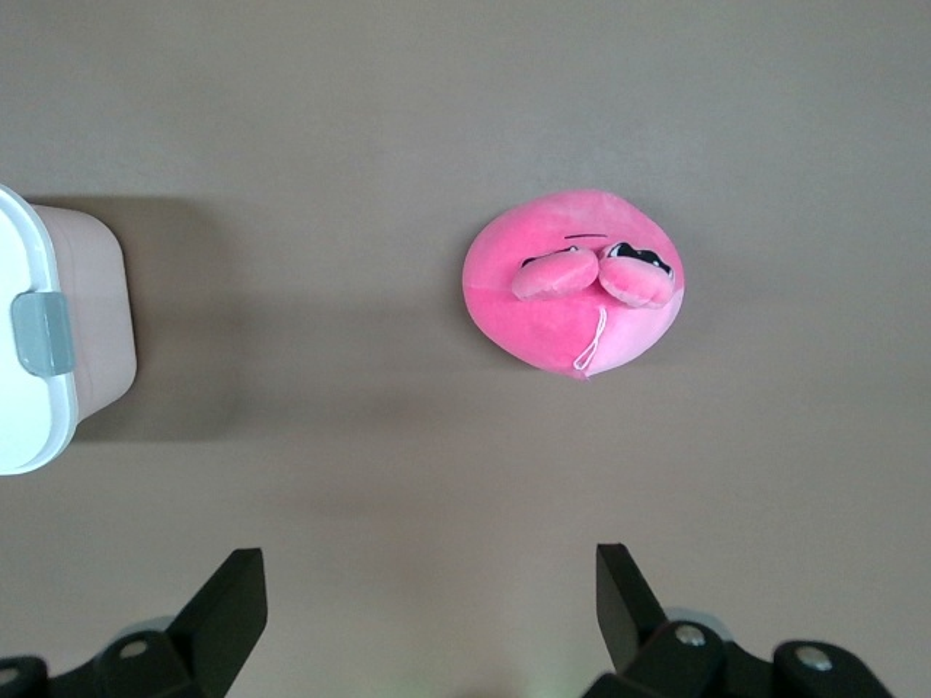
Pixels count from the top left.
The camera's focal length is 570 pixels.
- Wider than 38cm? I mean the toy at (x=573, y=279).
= no
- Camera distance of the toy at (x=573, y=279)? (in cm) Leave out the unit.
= 38.0
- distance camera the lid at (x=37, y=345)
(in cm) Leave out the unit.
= 41.9
